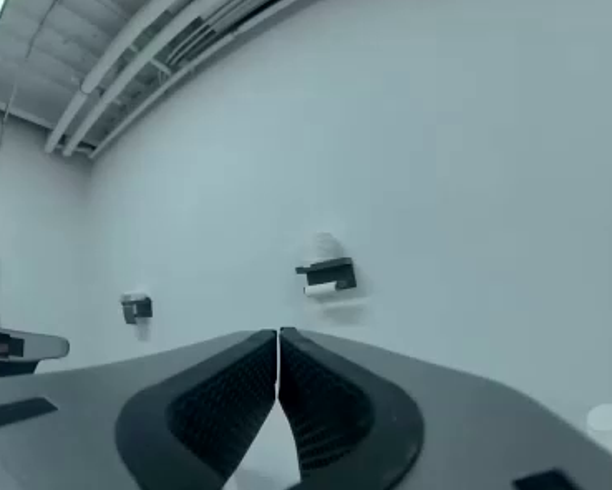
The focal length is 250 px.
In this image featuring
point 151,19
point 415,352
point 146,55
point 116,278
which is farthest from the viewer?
point 116,278

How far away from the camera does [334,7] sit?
946mm

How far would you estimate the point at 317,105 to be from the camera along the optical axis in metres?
0.949

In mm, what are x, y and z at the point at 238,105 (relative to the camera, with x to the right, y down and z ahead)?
(-346, -715, 1130)

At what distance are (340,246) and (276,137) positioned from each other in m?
0.554

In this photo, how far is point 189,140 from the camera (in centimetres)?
125.5

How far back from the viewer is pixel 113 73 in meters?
1.207

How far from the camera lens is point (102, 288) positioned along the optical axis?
151.2 cm

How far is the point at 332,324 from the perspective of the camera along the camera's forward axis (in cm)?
86.5

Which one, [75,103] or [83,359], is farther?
[83,359]

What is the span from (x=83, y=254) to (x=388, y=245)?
2.277 meters

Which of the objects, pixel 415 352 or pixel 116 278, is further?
pixel 116 278

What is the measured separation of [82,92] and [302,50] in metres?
1.541

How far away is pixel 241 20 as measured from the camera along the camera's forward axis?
1.080m

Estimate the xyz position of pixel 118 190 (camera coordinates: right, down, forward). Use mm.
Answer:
(-1401, -369, 1544)

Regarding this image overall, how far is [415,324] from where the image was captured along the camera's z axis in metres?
0.760

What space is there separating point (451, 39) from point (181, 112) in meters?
1.523

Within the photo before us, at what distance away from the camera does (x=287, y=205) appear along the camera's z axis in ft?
3.173

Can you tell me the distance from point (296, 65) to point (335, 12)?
380 millimetres

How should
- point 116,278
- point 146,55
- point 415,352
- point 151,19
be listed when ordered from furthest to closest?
point 116,278, point 146,55, point 151,19, point 415,352

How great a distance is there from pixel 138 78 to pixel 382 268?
221.9 cm

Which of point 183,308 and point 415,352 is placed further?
point 183,308

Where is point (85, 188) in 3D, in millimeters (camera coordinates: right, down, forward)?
(-2047, -453, 1780)
